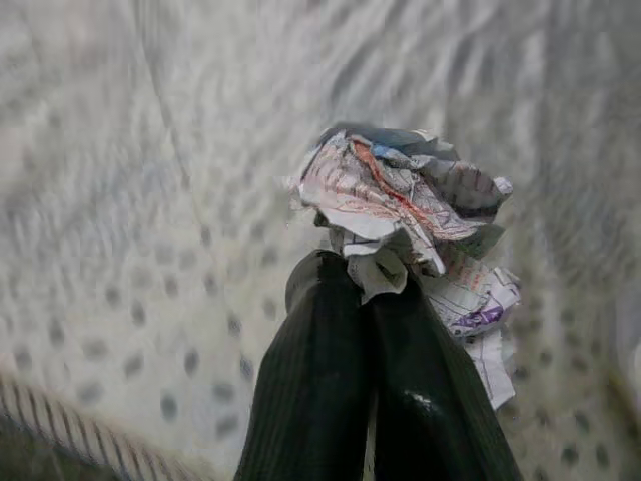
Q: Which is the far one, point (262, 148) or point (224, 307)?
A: Point (262, 148).
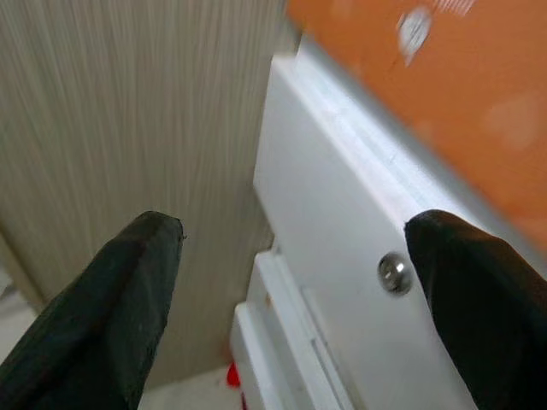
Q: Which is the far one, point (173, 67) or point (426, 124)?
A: Point (173, 67).
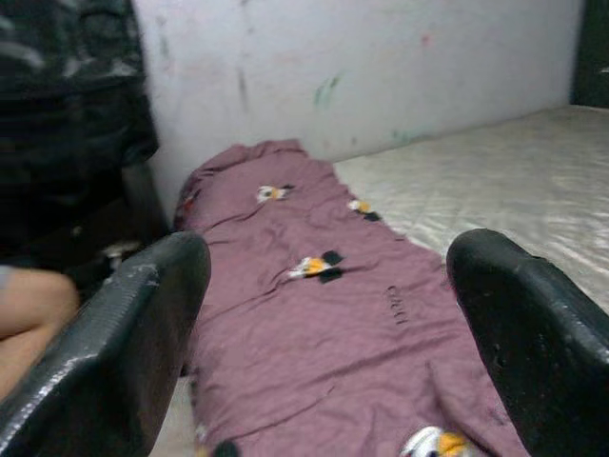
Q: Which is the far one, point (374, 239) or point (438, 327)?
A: Point (374, 239).
